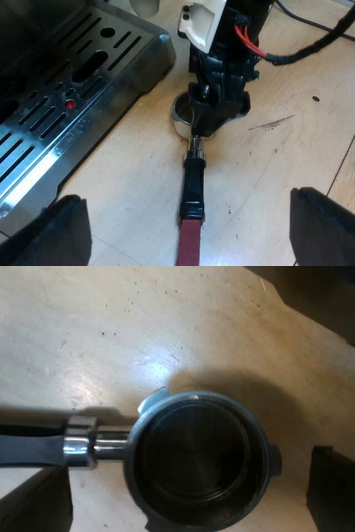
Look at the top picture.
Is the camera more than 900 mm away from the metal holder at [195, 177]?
no

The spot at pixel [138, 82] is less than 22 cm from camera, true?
no

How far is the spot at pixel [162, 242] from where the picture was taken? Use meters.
0.351 m

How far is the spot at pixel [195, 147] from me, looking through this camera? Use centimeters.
38.5 cm

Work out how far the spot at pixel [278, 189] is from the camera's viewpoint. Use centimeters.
38.3 cm

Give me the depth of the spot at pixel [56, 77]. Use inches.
15.3 in

